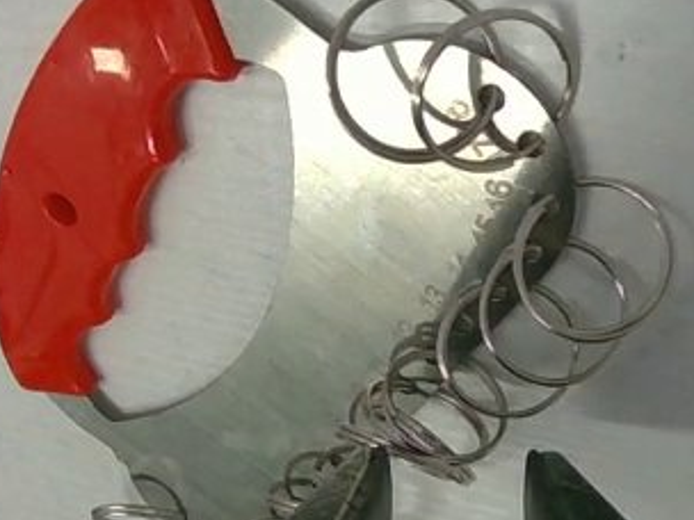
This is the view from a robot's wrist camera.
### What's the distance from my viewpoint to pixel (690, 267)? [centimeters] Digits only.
13.0

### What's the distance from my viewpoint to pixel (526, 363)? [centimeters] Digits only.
15.3

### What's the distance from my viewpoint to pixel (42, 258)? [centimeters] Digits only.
18.9

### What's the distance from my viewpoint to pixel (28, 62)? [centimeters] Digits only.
16.9

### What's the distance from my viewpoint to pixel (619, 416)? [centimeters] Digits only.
14.9

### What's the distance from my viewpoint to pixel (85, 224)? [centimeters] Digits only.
17.8

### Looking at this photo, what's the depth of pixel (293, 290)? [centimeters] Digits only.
16.9

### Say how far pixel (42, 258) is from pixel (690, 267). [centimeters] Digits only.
12.6

